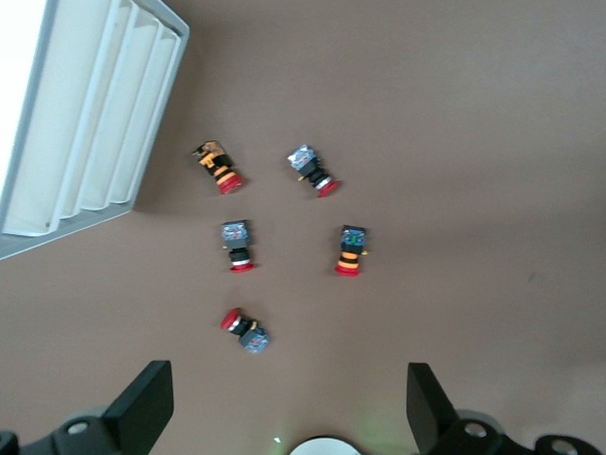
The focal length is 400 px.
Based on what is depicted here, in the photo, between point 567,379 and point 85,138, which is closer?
point 85,138

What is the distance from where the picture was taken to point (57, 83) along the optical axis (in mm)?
349

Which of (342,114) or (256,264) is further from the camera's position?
(256,264)

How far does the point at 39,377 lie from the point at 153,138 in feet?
1.547

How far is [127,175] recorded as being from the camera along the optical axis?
57.9 cm

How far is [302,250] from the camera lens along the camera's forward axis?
64.0cm

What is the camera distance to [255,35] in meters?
0.575

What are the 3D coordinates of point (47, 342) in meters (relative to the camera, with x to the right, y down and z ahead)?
(-0.437, 0.196, 0.688)

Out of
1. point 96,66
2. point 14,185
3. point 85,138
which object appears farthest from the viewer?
point 85,138

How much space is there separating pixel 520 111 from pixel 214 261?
52.4 centimetres

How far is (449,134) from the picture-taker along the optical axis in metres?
0.596

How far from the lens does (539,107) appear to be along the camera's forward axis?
23.00 inches

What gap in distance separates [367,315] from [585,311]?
368 millimetres

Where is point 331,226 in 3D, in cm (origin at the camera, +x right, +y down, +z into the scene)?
(4.5, -0.1, 63.1)

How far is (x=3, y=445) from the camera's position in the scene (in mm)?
101

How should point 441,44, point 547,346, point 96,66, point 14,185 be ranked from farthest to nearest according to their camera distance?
1. point 547,346
2. point 441,44
3. point 96,66
4. point 14,185

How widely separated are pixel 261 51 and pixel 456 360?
58.9 centimetres

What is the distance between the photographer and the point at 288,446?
2.364ft

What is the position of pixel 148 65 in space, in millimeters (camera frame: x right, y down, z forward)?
(-194, -204, 509)

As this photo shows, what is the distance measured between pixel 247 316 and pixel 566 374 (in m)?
0.563

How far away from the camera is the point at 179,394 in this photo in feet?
2.308

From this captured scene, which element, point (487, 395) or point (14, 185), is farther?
point (487, 395)

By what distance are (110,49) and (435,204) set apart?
0.476m
